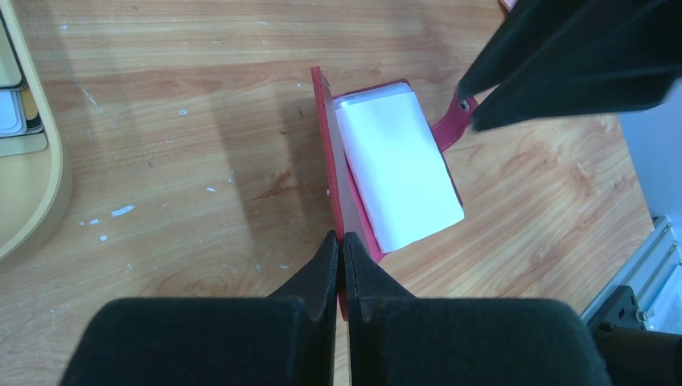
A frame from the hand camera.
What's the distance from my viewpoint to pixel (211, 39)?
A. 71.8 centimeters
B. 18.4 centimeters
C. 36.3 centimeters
B. 18.4 centimeters
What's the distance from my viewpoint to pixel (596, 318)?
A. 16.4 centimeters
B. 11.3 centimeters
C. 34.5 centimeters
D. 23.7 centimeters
C. 34.5 centimeters
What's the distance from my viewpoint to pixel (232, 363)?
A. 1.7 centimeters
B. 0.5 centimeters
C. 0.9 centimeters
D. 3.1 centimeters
D. 3.1 centimeters
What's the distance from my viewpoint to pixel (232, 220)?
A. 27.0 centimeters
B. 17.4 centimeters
B. 17.4 centimeters
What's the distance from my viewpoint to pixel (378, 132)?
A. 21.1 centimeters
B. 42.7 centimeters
A. 21.1 centimeters
